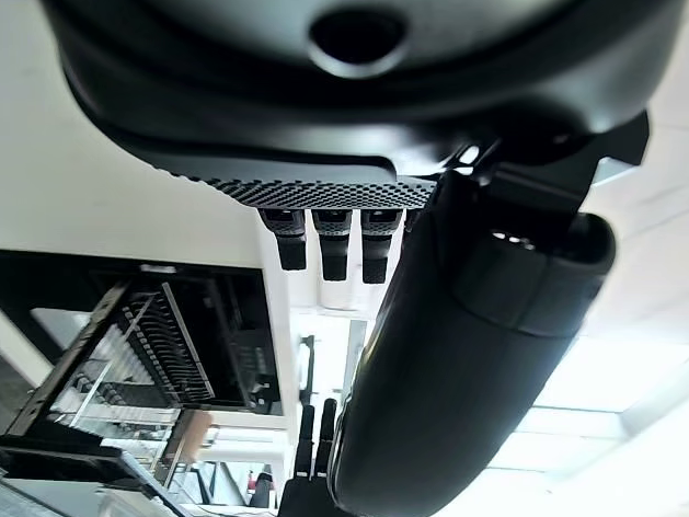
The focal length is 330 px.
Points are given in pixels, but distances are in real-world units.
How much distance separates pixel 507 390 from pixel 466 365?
0.011 metres

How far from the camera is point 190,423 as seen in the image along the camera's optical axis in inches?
35.86

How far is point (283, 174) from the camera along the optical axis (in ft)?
0.246

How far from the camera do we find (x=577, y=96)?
5.0 cm

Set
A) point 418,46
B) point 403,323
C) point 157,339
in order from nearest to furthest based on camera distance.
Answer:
1. point 418,46
2. point 403,323
3. point 157,339

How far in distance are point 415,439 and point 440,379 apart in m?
0.018

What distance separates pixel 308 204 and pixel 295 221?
0.207ft

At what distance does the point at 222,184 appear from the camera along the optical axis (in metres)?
0.084

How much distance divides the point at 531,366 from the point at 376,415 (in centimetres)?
3.8

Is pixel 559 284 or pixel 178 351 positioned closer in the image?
pixel 559 284

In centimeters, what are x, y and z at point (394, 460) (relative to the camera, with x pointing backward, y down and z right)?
(-8.0, 5.0, 1.3)

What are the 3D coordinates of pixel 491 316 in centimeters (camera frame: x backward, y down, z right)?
(-6.4, 1.2, 2.9)

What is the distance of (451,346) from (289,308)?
69.8 centimetres

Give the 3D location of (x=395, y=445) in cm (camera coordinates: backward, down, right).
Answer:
(-7.9, 4.6, 1.3)

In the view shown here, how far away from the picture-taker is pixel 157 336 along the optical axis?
858 millimetres

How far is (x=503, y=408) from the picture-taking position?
7.1cm

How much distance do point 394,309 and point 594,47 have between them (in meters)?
0.056

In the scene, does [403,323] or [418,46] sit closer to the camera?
[418,46]

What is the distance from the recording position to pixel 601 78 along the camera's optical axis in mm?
48

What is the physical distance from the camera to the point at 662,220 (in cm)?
89.4

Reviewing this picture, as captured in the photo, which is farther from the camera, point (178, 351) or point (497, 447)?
point (178, 351)

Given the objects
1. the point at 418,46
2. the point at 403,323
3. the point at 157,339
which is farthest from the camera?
the point at 157,339

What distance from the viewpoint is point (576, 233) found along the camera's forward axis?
59 mm
